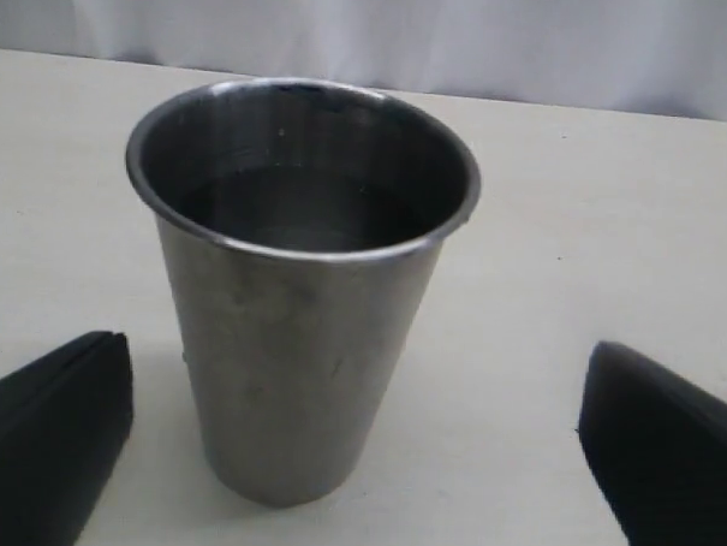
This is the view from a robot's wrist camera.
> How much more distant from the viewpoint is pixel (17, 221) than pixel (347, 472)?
89 mm
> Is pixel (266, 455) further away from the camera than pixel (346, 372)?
yes
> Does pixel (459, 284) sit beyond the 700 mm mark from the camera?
no
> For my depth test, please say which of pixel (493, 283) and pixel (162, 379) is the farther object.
pixel (493, 283)
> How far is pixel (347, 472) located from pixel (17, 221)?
217 mm
